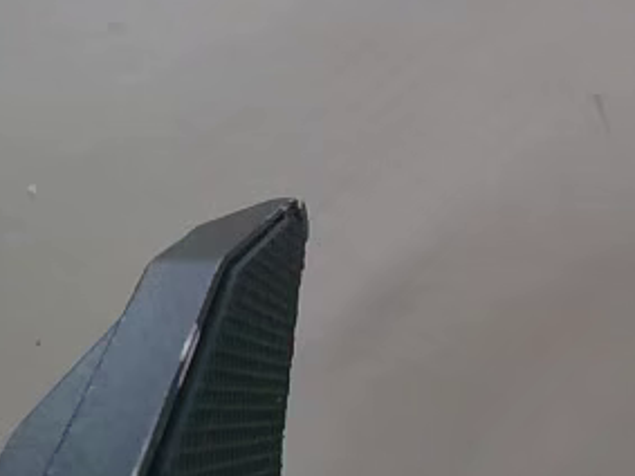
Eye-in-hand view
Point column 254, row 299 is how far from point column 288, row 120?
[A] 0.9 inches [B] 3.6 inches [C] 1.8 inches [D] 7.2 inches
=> [B]
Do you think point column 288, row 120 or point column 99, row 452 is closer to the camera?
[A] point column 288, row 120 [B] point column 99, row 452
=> [B]
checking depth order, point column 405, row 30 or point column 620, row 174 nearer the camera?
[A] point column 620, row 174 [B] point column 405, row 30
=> [A]
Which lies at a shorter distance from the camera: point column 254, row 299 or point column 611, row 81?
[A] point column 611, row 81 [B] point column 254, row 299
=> [B]
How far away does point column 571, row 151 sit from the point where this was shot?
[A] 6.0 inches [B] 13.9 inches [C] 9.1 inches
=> [A]
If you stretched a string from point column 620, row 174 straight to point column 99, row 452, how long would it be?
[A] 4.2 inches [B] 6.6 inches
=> [A]
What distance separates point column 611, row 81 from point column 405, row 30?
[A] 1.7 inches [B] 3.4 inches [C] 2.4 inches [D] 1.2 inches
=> [A]
